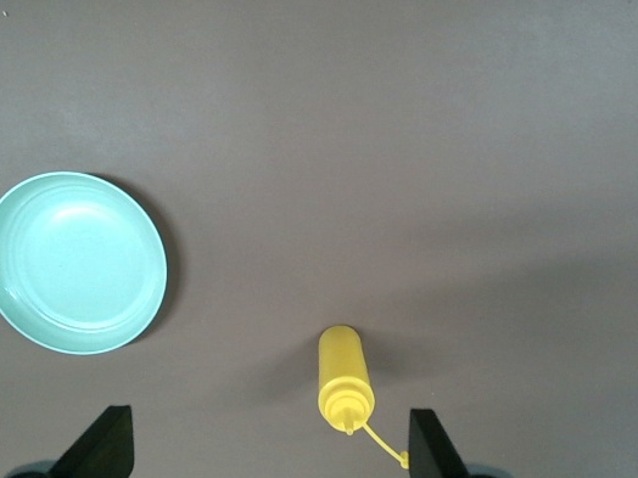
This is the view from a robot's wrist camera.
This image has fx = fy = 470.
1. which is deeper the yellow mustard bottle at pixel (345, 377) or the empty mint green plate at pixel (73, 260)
the empty mint green plate
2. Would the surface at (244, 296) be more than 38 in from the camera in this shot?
nope
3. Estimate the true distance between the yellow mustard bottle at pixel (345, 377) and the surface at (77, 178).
13.1 in
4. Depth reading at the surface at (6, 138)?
19.2 in
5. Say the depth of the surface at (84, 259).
19.9 in
